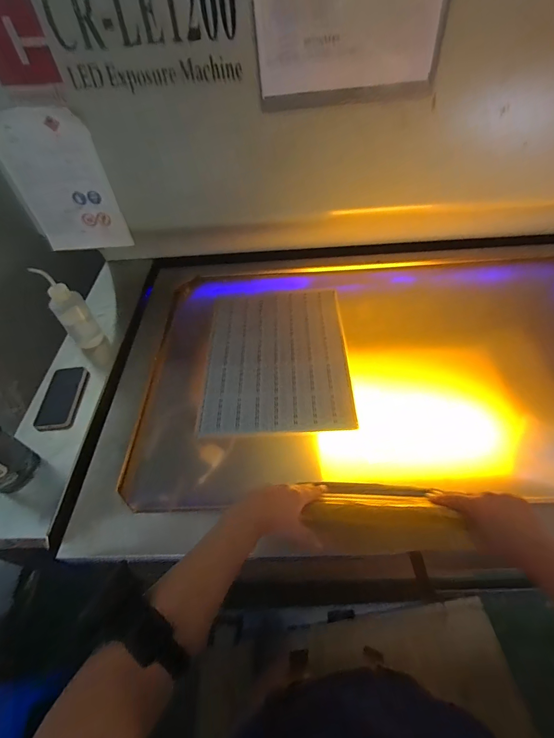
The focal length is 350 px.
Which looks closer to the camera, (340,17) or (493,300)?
(340,17)

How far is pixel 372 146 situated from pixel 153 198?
0.469 metres

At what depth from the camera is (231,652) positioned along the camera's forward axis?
1.116m

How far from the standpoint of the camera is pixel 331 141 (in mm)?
700

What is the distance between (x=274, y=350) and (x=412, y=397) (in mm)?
456

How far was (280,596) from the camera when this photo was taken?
3.963 feet

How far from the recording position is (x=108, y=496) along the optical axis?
65.4 centimetres

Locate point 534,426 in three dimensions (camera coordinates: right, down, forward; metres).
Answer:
(0.664, 0.148, 0.911)

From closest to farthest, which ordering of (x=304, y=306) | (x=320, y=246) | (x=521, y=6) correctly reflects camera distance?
(x=521, y=6), (x=304, y=306), (x=320, y=246)

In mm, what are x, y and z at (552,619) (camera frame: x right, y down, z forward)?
(315, 287, 404)

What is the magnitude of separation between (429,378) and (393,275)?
1.364 ft

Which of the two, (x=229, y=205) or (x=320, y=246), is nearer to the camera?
(x=229, y=205)

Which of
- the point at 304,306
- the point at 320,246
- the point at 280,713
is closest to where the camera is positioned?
the point at 280,713

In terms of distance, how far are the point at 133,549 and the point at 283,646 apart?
33.81 inches

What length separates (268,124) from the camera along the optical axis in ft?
2.200

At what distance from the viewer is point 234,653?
1.116 meters

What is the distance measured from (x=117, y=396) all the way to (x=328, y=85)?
75.6cm

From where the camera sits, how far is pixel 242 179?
73.3cm

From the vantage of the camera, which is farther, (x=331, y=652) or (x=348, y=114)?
(x=348, y=114)

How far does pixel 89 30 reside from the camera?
57.0 cm

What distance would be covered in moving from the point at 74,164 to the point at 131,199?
0.389ft

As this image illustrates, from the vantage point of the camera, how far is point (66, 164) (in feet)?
2.388

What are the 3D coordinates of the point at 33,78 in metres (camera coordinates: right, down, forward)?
(-0.427, -0.510, 0.620)
